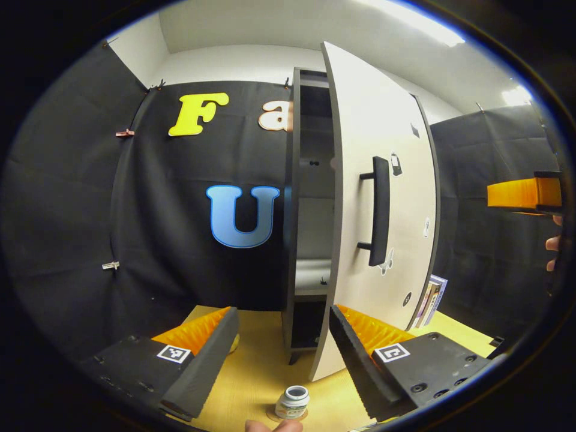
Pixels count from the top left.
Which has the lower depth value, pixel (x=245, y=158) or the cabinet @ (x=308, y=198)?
cabinet @ (x=308, y=198)
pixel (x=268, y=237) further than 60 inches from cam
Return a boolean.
false
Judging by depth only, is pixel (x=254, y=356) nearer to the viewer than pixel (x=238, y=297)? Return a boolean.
true
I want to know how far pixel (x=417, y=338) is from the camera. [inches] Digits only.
3
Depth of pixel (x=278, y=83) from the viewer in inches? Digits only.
34
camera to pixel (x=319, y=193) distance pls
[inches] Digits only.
27
